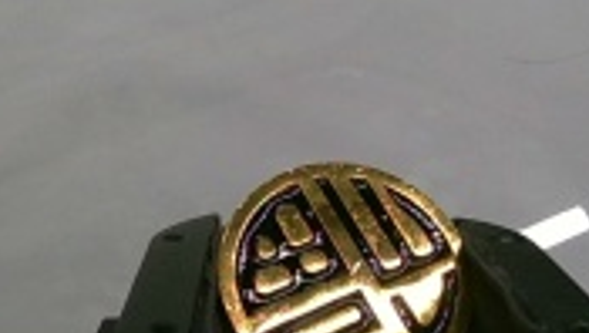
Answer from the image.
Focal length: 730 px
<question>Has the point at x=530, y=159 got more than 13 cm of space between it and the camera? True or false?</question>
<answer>true</answer>
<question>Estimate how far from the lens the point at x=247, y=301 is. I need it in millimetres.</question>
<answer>Its depth is about 87 mm.</answer>
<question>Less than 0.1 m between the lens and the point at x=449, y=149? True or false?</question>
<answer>false</answer>
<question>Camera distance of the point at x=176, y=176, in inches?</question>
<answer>The point at x=176, y=176 sits about 7.2 in away.</answer>
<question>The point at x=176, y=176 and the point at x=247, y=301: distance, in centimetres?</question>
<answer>My estimate is 9.9 cm.</answer>
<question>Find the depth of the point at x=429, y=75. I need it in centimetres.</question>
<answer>The depth is 21.1 cm.</answer>
